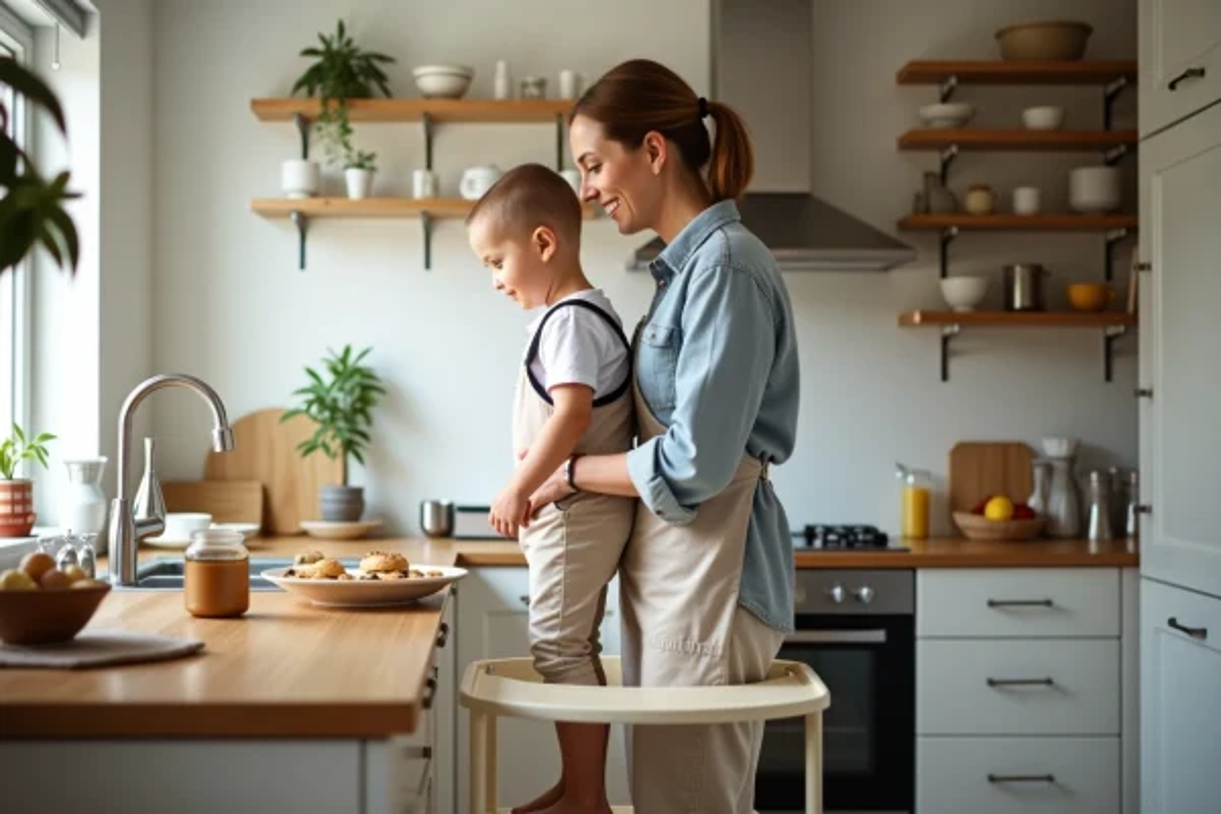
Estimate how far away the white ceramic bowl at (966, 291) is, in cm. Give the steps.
Opposite edges: (939, 285), (988, 285)
Actual span ≈ 13.4 cm
Apparent span = 988 − 939 = 49 px
Focal length ≈ 1480 px
Distance from the camera = focal length × actual span ÷ apparent span = 1480 × 13.4 ÷ 49 = 404.7 cm
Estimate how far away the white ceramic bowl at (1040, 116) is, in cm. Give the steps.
Opposite edges: (1021, 117), (1063, 117)
Actual span ≈ 11.4 cm
Apparent span = 1063 − 1021 = 42 px
Distance from the camera = focal length × actual span ÷ apparent span = 1480 × 11.4 ÷ 42 = 401.7 cm
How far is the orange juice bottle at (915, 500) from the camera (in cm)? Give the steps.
Opposite edges: (917, 470), (915, 540)
Actual span ≈ 19.4 cm
Apparent span = √((917 − 915)² + (540 − 470)²) = 70 px
Distance from the camera = focal length × actual span ÷ apparent span = 1480 × 19.4 ÷ 70 = 410.2 cm
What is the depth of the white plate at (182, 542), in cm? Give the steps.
Opposite edges: (142, 541), (260, 528)
Actual span ≈ 28.2 cm
Apparent span = √((260 − 142)² + (541 − 528)²) = 119 px
Distance from the camera = focal length × actual span ÷ apparent span = 1480 × 28.2 ÷ 119 = 350.7 cm
